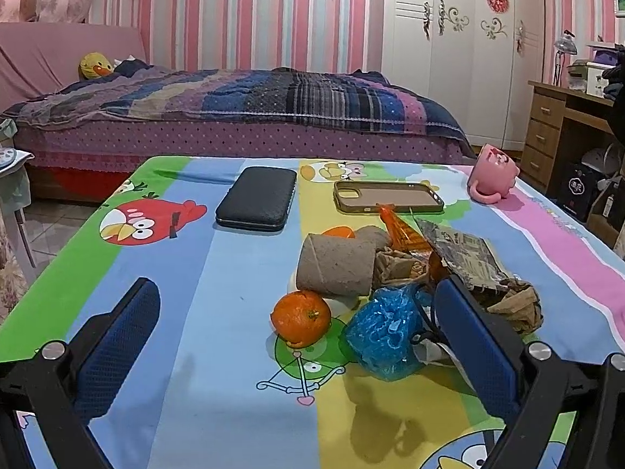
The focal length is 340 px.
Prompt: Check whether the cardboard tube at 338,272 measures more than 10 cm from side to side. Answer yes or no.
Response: No.

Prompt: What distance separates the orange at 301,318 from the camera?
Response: Depth: 21.6 cm.

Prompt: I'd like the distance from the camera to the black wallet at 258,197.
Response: The depth is 41.8 cm.

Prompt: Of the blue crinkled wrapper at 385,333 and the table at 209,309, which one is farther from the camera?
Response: It would be the table.

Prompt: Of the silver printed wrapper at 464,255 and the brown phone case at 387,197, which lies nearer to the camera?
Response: The silver printed wrapper is closer.

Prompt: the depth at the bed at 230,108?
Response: 121.0 cm from the camera.

